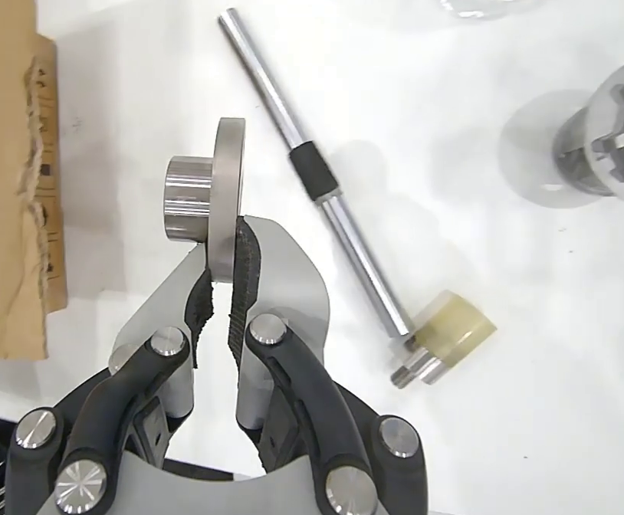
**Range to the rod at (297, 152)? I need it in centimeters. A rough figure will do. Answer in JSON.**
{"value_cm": 22}

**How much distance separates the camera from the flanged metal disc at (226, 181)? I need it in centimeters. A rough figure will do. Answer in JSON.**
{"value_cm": 11}

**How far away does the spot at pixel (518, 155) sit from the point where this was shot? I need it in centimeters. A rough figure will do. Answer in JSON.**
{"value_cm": 21}

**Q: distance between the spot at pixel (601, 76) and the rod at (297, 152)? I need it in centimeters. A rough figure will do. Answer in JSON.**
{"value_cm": 16}

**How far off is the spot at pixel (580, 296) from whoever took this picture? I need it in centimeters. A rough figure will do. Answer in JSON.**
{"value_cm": 21}

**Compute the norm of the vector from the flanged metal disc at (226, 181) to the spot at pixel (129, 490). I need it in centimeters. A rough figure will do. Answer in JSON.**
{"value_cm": 8}

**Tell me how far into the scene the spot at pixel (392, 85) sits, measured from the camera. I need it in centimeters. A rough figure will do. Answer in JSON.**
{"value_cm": 22}

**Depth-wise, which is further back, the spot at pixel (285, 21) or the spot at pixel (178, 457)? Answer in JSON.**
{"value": "spot at pixel (178, 457)"}

